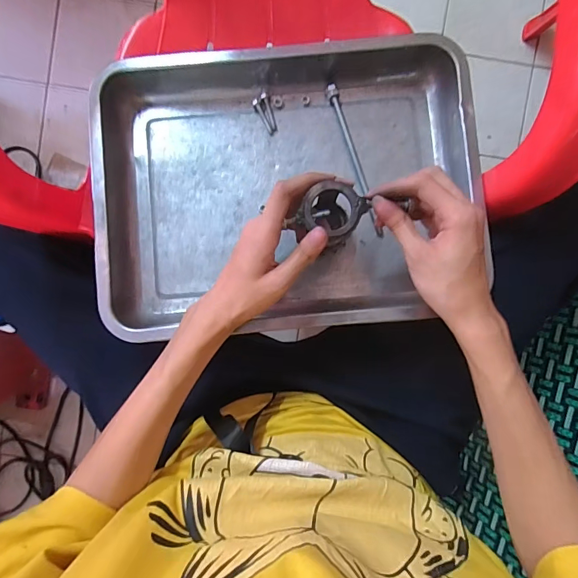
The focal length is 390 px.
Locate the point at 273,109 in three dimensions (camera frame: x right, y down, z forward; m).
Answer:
(-0.017, -0.204, 0.448)

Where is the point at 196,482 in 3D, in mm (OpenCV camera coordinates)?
(-77, 161, 328)

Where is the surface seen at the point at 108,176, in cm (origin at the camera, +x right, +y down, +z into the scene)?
(-18.8, -11.7, 41.0)

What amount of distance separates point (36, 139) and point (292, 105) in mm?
685

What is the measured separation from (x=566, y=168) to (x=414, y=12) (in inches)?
28.39

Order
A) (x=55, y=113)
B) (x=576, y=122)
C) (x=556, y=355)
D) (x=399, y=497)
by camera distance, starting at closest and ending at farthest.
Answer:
(x=576, y=122) → (x=399, y=497) → (x=556, y=355) → (x=55, y=113)

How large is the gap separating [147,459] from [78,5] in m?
0.969

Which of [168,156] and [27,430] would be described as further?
[27,430]

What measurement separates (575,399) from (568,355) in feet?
0.200

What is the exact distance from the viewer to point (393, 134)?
0.447 meters

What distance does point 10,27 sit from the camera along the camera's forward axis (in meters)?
0.835

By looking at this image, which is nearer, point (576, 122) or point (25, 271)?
point (576, 122)

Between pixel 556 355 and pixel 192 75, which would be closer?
pixel 192 75

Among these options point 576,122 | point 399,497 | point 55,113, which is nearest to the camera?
point 576,122

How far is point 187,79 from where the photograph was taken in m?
0.434

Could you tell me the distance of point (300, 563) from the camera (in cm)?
22.1

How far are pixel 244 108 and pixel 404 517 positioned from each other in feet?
1.494

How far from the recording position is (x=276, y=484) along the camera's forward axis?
0.341m

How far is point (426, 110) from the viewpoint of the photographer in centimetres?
44.6

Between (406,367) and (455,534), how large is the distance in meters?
0.170

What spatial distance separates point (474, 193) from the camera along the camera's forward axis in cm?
39.7

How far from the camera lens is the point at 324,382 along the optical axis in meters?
0.470

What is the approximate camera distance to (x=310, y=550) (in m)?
0.232
